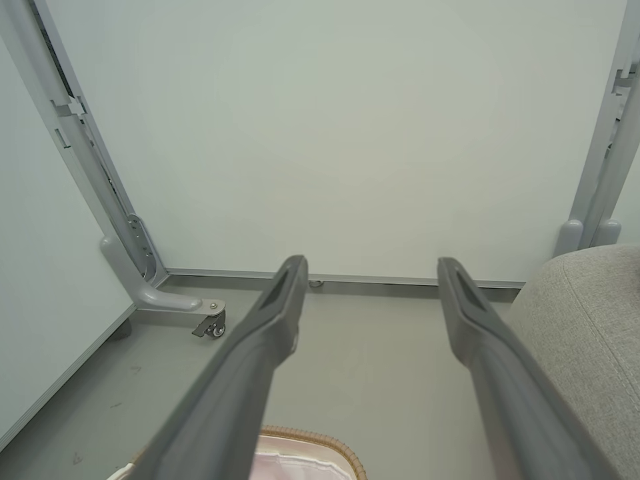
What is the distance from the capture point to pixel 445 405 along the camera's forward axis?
555mm

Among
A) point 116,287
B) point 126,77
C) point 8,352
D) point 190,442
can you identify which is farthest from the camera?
point 116,287

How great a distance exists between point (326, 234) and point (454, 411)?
1.404ft

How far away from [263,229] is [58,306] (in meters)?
0.400

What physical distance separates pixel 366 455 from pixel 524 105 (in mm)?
631

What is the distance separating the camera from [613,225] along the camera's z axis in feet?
1.813

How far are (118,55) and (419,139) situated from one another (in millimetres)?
580

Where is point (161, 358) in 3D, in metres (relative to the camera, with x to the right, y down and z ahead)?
(-0.348, 0.262, 0.761)

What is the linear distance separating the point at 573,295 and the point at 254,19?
60.9cm

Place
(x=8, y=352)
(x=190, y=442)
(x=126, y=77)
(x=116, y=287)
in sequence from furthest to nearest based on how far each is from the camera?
(x=116, y=287)
(x=126, y=77)
(x=8, y=352)
(x=190, y=442)

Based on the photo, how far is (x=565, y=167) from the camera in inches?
21.01

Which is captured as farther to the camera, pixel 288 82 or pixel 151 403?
pixel 151 403

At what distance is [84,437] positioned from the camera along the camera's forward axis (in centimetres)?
62.6

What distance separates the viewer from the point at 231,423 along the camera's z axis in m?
0.063

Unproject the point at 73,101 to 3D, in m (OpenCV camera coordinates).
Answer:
(-0.491, -0.276, 0.690)

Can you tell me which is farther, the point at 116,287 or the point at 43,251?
the point at 116,287

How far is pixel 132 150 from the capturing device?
0.741 m

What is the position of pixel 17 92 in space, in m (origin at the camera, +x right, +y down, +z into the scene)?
(-0.485, -0.237, 0.552)

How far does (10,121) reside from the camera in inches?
21.58

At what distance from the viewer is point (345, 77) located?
21.95 inches

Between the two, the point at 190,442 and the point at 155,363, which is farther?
the point at 155,363

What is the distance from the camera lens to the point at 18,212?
0.567 meters

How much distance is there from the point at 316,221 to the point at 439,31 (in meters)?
0.422
